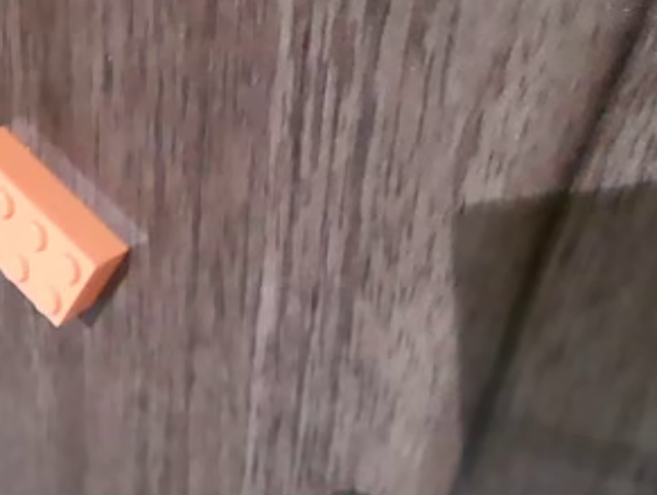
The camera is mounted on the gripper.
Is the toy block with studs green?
No, the toy block is orange.
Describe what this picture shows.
An orange studded toy brick, cut off by the left edge, lies on a grey-brown wood-grain surface with a dark, shadow-like area at the lower right.
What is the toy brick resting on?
It is resting on a grey-brown surface with a wood grain pattern.
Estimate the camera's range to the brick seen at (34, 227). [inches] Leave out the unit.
5.1
